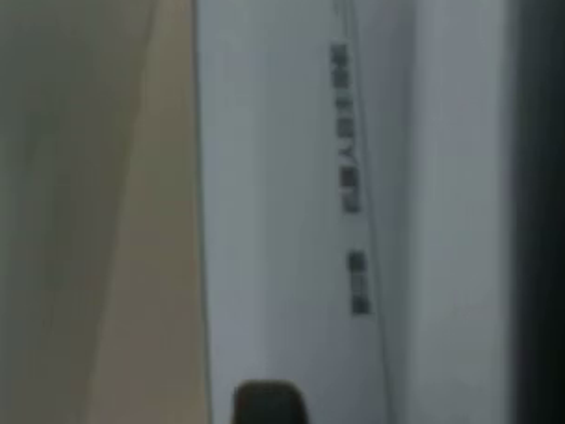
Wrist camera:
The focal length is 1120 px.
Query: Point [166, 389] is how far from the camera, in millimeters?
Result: 200 millimeters
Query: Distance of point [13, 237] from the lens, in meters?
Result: 0.168 meters
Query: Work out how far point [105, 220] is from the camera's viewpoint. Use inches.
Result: 7.7 inches
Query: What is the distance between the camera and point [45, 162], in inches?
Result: 6.9 inches
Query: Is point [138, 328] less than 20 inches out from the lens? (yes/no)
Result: Yes
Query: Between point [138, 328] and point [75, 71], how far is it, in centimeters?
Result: 4.9 centimeters
